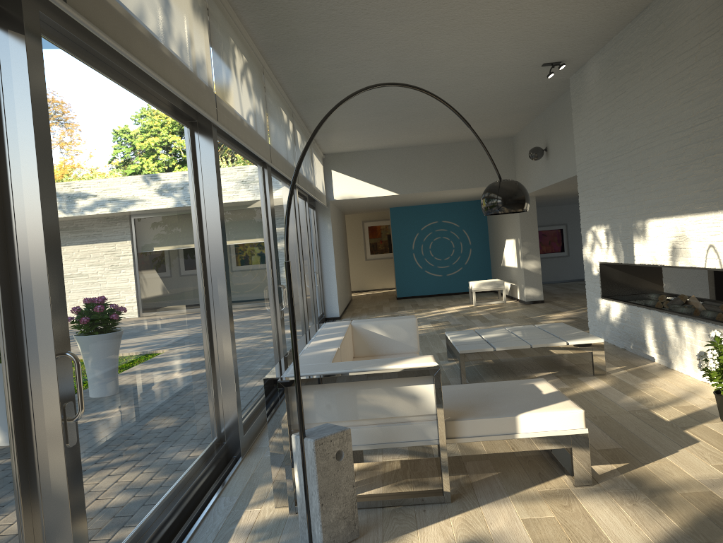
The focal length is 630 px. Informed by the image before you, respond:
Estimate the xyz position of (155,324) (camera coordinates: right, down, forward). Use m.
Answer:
(-0.99, 0.29, 3.00)

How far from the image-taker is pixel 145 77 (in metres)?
3.02

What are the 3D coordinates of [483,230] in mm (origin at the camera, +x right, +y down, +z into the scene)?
(2887, -788, 14842)

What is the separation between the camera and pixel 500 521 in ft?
8.93

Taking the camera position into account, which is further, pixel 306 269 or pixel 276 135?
pixel 306 269

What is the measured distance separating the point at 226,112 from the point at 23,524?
2.86 m

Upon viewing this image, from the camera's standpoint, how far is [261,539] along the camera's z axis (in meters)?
2.74

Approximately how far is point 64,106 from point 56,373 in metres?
0.97

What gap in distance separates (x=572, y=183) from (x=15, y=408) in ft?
27.9

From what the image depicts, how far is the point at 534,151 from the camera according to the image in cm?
914

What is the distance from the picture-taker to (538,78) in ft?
23.9

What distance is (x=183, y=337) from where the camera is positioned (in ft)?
11.1

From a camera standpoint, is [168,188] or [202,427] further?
[202,427]

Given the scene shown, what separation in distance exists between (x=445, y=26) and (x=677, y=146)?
211 centimetres

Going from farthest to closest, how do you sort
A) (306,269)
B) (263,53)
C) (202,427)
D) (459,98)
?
(306,269) → (459,98) → (263,53) → (202,427)

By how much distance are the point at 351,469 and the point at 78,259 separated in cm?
138

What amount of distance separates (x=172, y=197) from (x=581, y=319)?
22.8 feet

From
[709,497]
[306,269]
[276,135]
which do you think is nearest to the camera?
[709,497]

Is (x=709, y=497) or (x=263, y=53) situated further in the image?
(x=263, y=53)

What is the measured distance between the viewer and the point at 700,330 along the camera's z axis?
4777 millimetres

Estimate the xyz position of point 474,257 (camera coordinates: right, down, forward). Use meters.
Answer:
(2.69, -0.14, 14.87)

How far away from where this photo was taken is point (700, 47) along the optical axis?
445cm

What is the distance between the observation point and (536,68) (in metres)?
6.84
